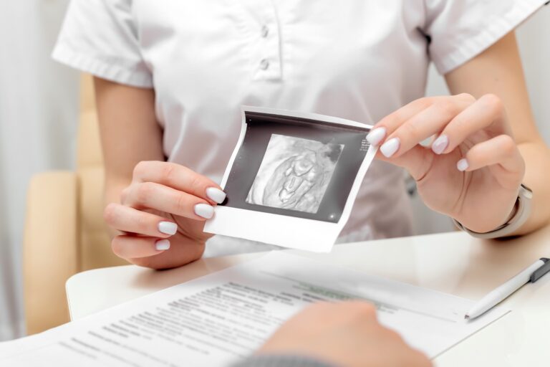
checking depth order, the ultrasound photo or the beige chair nearer the camera?
ultrasound photo

Can the hand, opened 5 centimeters, get around the ultrasound photo?
No

